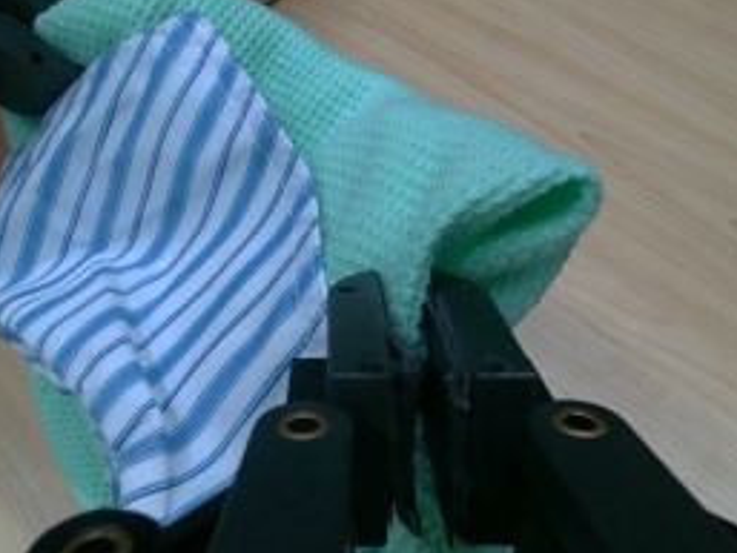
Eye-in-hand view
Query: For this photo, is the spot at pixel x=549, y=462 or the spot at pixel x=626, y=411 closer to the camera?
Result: the spot at pixel x=549, y=462
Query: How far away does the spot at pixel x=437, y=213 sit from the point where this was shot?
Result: 98 millimeters
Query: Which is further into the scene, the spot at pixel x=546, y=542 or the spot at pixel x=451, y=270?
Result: the spot at pixel x=451, y=270
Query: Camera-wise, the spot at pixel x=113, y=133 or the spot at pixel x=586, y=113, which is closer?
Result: the spot at pixel x=113, y=133
